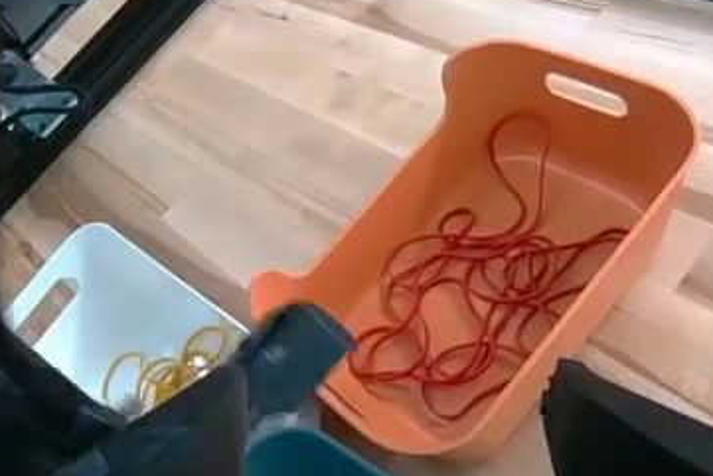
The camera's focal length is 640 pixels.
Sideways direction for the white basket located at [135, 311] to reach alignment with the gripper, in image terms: right.
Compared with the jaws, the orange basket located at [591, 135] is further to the right in the image.
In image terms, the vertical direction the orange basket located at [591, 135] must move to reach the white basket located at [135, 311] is down.
